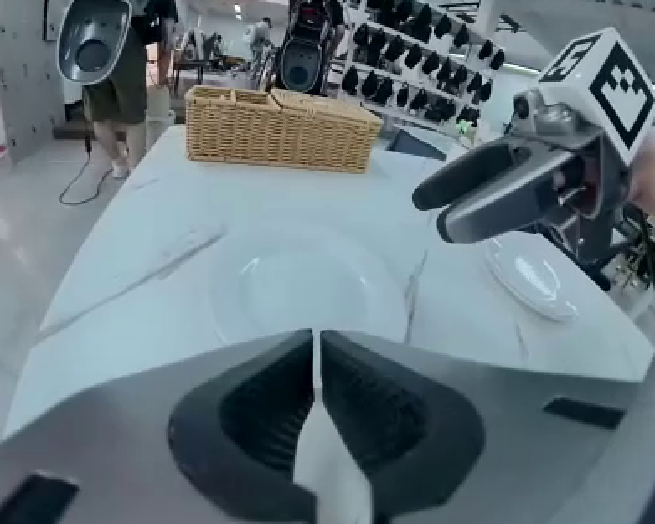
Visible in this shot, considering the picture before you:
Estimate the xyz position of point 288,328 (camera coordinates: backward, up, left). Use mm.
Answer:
(-177, -47, 26)

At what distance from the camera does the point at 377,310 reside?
204 mm

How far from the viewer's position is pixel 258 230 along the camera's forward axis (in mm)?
245

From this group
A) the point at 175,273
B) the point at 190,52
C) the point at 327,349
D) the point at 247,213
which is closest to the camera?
the point at 327,349

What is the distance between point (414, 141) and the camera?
1500 mm

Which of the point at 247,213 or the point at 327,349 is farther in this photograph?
the point at 247,213

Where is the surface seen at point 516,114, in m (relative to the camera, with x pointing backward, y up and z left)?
(-0.164, 0.116, -0.166)

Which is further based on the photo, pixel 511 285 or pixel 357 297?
pixel 511 285

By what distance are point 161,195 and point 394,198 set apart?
0.327 metres

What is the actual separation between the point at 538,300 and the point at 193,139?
1.624 ft

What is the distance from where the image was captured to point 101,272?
6.23 inches

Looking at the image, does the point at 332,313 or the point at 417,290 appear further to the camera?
the point at 417,290

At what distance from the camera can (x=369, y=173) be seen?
44.0 centimetres

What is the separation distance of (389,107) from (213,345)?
3001mm

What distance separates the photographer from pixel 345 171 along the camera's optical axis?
1.356 feet

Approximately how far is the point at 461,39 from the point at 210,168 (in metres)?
3.309

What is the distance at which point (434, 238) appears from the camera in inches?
12.62

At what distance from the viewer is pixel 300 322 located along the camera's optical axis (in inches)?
7.25

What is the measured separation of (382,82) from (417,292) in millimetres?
2740

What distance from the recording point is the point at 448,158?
1.502ft

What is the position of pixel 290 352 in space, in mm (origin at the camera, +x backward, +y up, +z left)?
(-97, -35, 14)

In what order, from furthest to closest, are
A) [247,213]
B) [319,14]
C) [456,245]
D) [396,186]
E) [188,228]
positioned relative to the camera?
[319,14], [396,186], [456,245], [247,213], [188,228]

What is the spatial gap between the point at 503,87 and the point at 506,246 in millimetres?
5292
